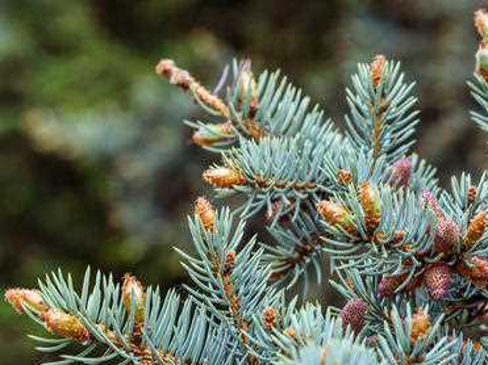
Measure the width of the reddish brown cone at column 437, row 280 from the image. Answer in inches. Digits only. 0.5
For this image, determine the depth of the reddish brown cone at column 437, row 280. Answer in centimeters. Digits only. 63.3
